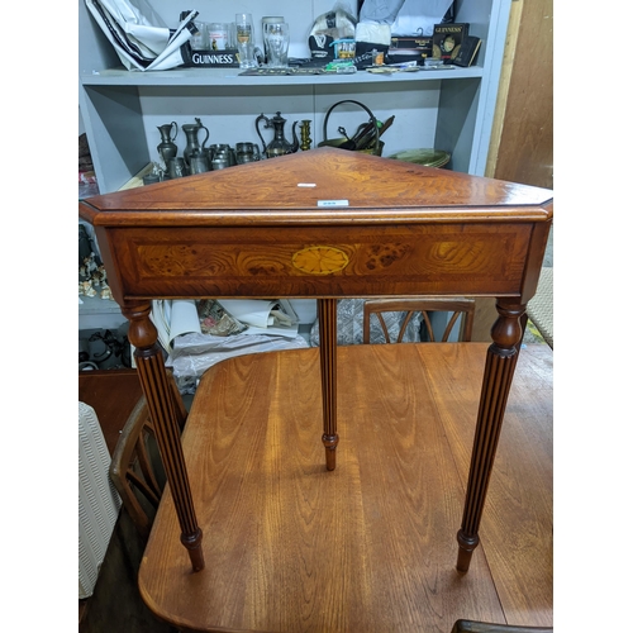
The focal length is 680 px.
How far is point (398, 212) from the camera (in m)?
1.166
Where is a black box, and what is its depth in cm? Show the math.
Pixel: (413, 43)
Endpoints: (391, 39), (432, 47)
Span in pixels = sqrt((432 - 391)^2 + (47 - 39)^2) = 42 px
True span: about 13.2 cm
Depth = focal length * true span / span in pixels = 680 * 13.2 / 42 = 213.7 cm
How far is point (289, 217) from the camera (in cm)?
116.8
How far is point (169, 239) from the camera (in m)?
1.188
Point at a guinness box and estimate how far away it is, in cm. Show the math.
Pixel: (210, 58)
Endpoints: (182, 57), (238, 60)
Span in pixels = sqrt((238 - 182)^2 + (60 - 57)^2) = 56 px
True span: about 17.7 cm
Depth = focal length * true span / span in pixels = 680 * 17.7 / 56 = 214.9 cm
